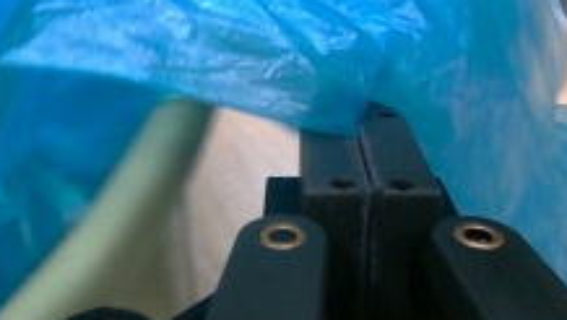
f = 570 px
Query: Would the spot at pixel [310, 251] be more than 33 mm from the camera in this shot?
Result: Yes
Query: What's the straight distance from the spot at pixel [357, 217] over to the spot at pixel [344, 222] (millimetres)?
Result: About 2 mm
Query: Find the real distance, not the image one, between the spot at pixel [513, 245] and the spot at pixel [310, 251]. Give it in millimetres.
Result: About 25 mm
Query: How far apart are the spot at pixel [342, 196] and the spot at pixel [427, 186] in real space, point to point (millimetres)?
Result: About 12 mm
Query: Find the distance between the spot at pixel [513, 245] and the camera. Give it in millimetres.
Result: About 70 mm
Query: So how far away from us is the spot at pixel [427, 186] in this picture (millimetres)?
Result: About 79 mm
